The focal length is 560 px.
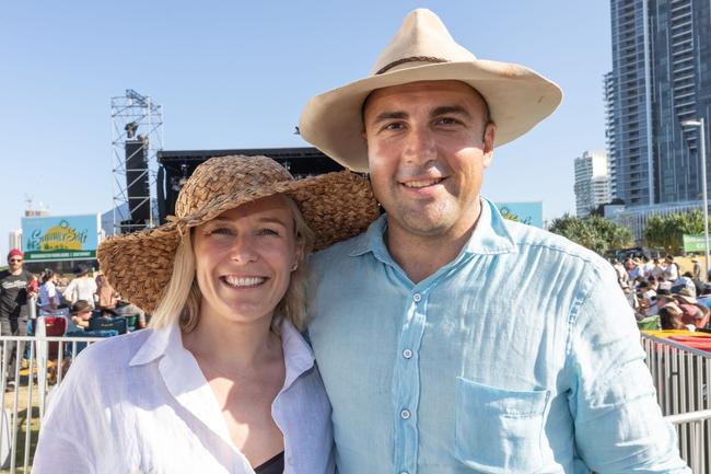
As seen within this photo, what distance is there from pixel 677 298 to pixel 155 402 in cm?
812

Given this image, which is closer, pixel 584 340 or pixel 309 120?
pixel 584 340

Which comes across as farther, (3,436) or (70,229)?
(70,229)

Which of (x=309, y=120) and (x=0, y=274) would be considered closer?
(x=309, y=120)

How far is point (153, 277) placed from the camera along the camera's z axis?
7.45ft

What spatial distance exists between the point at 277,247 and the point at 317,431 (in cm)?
65

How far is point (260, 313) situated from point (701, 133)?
81.8ft

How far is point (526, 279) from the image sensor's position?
5.60ft

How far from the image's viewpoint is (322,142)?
239cm

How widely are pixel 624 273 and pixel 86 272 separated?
16281 millimetres

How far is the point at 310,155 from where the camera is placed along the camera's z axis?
31.7ft

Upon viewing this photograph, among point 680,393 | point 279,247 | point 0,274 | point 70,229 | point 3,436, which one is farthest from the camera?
point 70,229

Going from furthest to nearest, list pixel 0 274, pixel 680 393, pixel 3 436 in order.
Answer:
1. pixel 0 274
2. pixel 3 436
3. pixel 680 393

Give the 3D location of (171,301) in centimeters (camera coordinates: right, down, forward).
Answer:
(-68, 24, 205)

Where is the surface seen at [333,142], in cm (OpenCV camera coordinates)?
(-10, -40, 239)

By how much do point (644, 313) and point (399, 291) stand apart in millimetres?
11118

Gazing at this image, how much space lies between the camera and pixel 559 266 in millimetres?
1697

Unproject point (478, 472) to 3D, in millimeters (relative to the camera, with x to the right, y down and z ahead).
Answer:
(352, 673, 1592)

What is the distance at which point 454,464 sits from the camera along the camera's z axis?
5.25ft

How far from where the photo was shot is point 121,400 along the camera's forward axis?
1757 millimetres

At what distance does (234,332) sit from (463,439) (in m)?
0.92

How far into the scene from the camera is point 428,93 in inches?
70.9

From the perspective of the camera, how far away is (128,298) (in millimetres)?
2369
